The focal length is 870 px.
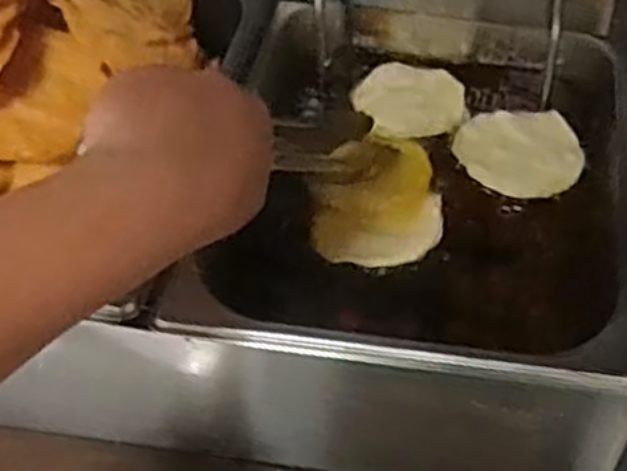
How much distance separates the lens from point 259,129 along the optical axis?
0.42m

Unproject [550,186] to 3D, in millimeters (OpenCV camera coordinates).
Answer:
(163, -34, 581)

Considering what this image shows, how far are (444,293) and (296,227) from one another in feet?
0.35

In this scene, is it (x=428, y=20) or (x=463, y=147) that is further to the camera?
(x=428, y=20)

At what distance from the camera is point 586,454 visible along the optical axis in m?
0.55

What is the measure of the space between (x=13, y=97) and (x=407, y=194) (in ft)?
0.80

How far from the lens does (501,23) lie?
26.54 inches

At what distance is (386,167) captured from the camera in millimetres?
600

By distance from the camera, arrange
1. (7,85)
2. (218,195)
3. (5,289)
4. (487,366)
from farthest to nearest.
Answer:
(7,85) → (487,366) → (218,195) → (5,289)

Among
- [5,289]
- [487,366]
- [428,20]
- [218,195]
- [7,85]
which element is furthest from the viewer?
[428,20]

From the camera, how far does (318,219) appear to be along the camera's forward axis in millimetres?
578

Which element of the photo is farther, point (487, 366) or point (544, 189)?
point (544, 189)

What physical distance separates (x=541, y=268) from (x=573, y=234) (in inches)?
1.24

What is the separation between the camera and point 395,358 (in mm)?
458

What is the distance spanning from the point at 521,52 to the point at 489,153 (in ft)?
0.38

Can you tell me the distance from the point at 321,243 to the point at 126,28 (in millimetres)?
171

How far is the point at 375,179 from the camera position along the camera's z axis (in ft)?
1.95

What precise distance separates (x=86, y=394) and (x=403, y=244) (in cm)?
25.8

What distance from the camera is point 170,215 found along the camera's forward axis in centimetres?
35.3

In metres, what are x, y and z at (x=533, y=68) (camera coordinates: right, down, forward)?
(0.171, -0.130, 0.664)

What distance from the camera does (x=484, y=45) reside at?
2.219 feet

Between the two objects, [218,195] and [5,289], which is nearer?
[5,289]

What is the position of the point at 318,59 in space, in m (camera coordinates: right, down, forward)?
(0.006, -0.129, 0.653)
